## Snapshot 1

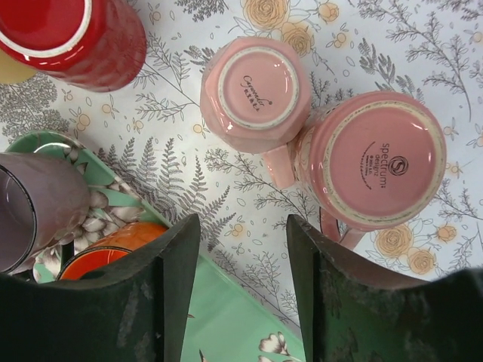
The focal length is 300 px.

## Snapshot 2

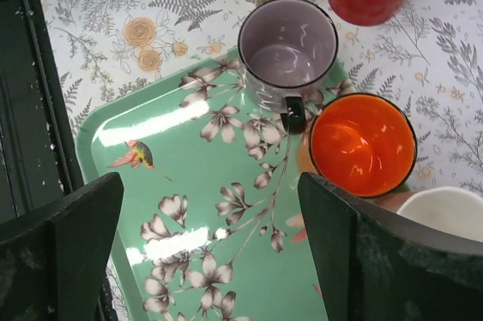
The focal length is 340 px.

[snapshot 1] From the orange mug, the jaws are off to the right as seen in the photo.
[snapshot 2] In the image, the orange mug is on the right.
